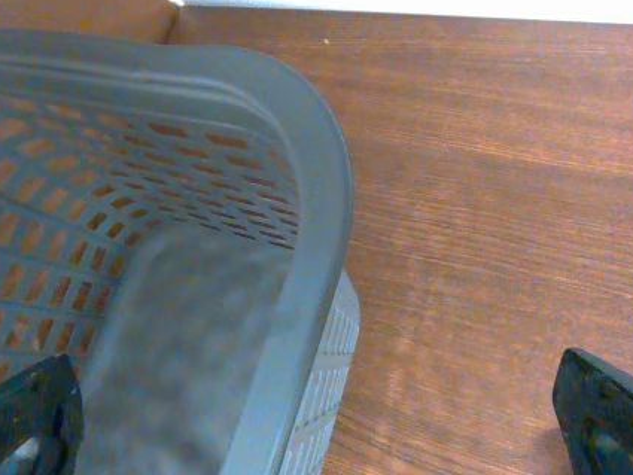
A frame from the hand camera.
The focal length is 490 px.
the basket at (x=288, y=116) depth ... 17.0 cm
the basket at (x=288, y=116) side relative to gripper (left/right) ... left
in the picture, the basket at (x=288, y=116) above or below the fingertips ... above
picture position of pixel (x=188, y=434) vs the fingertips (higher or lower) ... lower
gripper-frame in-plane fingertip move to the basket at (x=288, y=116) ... left: 1.1 cm, up: 2.6 cm
